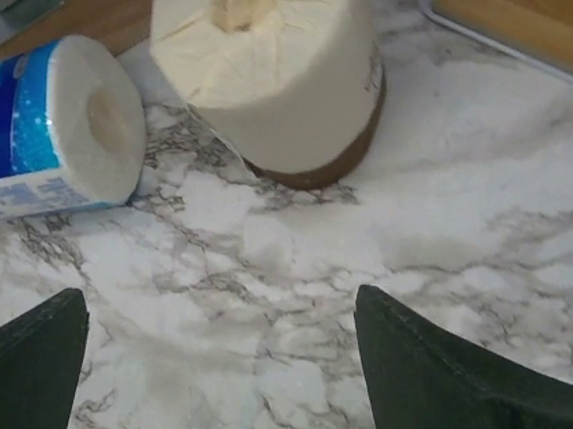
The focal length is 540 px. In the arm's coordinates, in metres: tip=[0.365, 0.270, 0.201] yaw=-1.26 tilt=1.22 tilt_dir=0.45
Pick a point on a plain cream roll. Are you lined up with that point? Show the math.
Plain cream roll: at (266, 44)
Going straight down, the gripper lands at: (344, 354)
Gap right in the picture ≈ -0.003 m
Gap up in the picture ≈ 0.131 m
Picture right, in the arm's axes = (cos(yaw), sin(yaw)) = (cos(-1.26), sin(-1.26)) = (0.306, -0.952)
Picture up, in the arm's axes = (-sin(yaw), cos(yaw)) = (0.952, 0.306)
Move = gap right × picture right + gap up × picture up = -0.003 × (0.306, -0.952) + 0.131 × (0.952, 0.306) = (0.124, 0.043) m
New position = tip + move = (0.365, 0.270) + (0.124, 0.043) = (0.489, 0.313) m
Length of the move = √(0.124² + 0.043²) = 0.131 m
Lined up (within 0.02 m)? 0.131 ≥ 0.02, so no
